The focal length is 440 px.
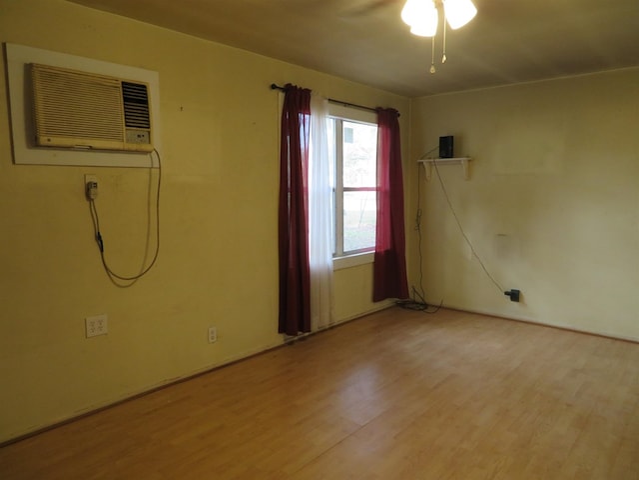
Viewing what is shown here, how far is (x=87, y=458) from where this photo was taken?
220 cm

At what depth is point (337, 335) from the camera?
4070mm

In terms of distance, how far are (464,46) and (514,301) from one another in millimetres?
2616

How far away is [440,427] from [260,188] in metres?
2.14

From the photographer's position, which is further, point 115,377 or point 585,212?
point 585,212

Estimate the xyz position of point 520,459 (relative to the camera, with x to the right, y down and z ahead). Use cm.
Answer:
(101, 110, 218)

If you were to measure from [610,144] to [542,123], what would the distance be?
24.0 inches

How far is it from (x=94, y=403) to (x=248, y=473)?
117 cm

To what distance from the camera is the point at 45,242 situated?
2398 millimetres

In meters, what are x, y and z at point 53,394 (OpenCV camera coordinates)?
(-1.51, 0.87, 2.47)

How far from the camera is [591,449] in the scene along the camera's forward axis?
2268 millimetres

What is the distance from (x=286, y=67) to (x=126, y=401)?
276cm

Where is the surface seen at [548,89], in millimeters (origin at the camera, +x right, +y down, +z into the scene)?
(2176, -1427, 4137)

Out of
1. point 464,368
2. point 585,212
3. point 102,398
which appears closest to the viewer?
point 102,398

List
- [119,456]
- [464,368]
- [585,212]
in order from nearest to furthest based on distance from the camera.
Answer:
1. [119,456]
2. [464,368]
3. [585,212]

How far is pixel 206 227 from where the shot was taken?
3148 mm

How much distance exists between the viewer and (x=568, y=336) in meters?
4.01

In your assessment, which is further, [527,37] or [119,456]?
[527,37]

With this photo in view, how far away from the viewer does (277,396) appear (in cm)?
287

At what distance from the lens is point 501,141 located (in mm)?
4445

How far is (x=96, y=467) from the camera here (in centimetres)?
213

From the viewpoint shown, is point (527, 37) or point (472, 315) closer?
point (527, 37)

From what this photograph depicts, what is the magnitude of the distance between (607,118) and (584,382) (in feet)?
7.61
